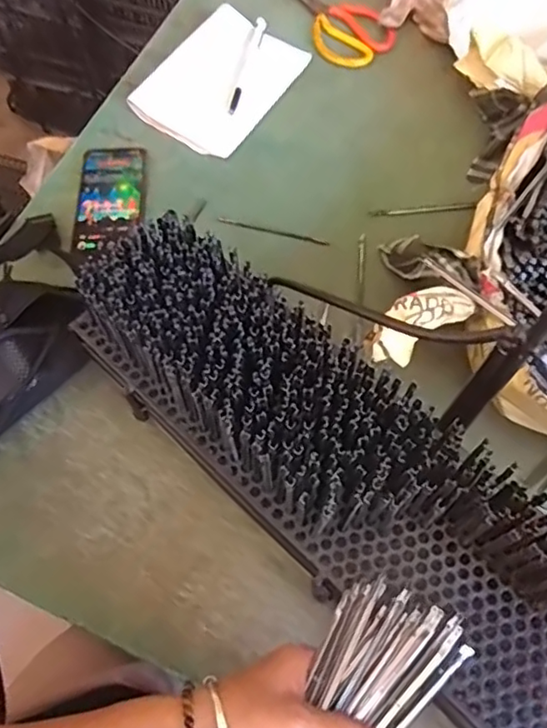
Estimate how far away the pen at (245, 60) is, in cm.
72.4
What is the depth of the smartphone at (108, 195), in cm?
64.6
